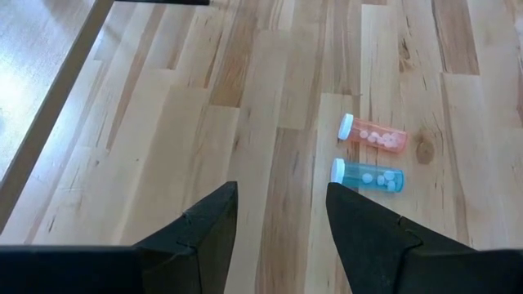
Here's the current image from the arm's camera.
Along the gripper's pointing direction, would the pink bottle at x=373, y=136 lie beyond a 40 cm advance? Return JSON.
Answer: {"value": false}
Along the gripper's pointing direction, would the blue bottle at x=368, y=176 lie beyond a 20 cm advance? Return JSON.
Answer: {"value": false}
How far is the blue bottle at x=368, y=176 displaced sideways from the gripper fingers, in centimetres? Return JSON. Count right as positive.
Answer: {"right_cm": 8.9}
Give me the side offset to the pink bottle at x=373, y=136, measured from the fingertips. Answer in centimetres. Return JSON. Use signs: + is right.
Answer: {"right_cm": 10.2}
